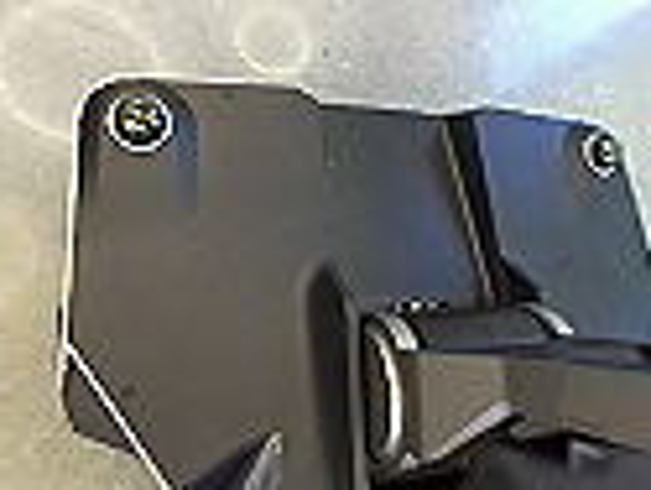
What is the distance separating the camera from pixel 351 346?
1.274 ft

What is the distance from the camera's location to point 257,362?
0.404m

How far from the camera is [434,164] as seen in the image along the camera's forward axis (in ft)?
1.871

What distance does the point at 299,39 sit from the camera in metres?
0.822

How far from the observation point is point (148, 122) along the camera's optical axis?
16.62 inches

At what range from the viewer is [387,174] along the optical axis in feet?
1.782

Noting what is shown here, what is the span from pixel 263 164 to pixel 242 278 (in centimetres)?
11.4

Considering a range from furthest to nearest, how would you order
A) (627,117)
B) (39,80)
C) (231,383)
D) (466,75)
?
(627,117)
(466,75)
(39,80)
(231,383)

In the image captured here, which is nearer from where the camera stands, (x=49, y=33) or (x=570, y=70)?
(x=49, y=33)

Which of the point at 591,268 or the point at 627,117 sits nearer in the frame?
the point at 591,268

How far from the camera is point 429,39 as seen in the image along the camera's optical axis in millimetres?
898

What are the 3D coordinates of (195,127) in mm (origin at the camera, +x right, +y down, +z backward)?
(-121, -109, -444)

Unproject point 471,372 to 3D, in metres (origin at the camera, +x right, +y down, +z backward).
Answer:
(0.100, 0.087, -0.319)

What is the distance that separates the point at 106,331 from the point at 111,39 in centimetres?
53.4

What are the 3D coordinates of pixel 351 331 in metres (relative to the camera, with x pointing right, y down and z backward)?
(0.022, 0.071, -0.390)

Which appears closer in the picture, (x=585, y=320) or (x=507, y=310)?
(x=507, y=310)

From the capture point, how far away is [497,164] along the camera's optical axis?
21.38 inches

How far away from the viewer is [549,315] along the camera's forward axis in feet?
1.359

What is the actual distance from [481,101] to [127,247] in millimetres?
754

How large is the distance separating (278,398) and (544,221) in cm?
36.3

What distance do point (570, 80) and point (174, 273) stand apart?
950 mm

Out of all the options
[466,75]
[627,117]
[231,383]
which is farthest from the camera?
[627,117]

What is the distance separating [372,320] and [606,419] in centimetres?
18.1
